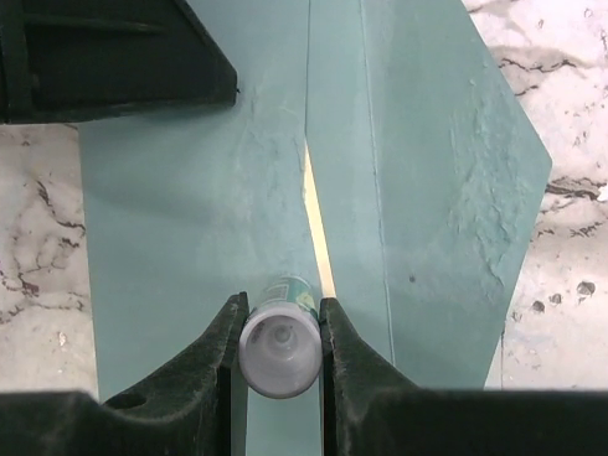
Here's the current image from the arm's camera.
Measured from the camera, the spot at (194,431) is 0.070 m away.
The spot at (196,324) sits 0.180 m from the camera.
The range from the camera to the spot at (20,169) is 0.185 m.
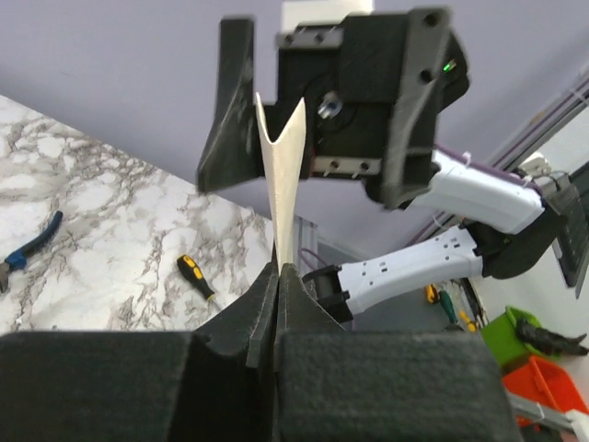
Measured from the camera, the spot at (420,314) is 0.854 m away.
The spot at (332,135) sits 0.244 m from the camera.
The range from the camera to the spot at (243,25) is 0.221 m.
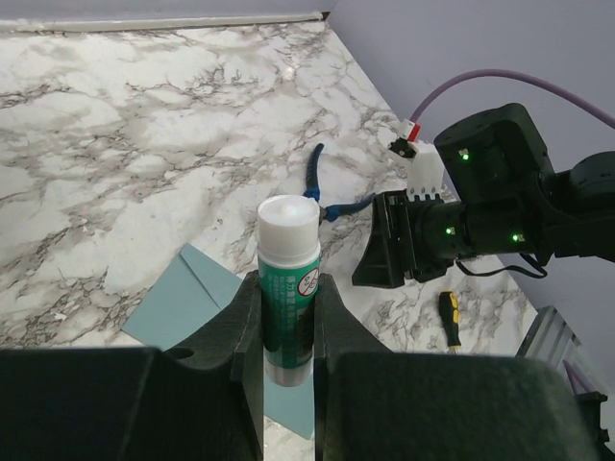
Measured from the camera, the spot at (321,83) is 0.664 m away.
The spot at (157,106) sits 0.468 m from the camera.
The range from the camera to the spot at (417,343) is 0.524 m.
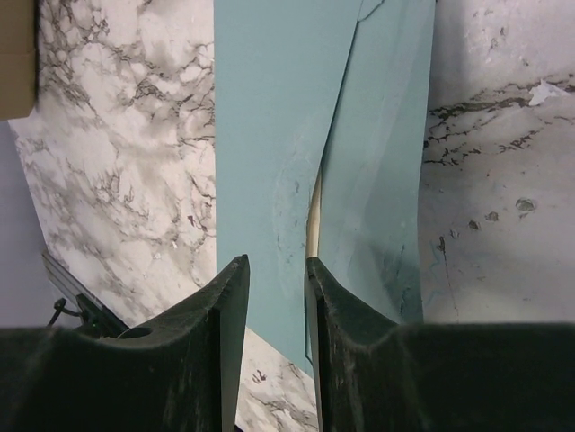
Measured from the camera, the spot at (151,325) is 0.079 m away.
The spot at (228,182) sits 0.230 m from the camera.
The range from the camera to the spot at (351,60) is 0.151 m.
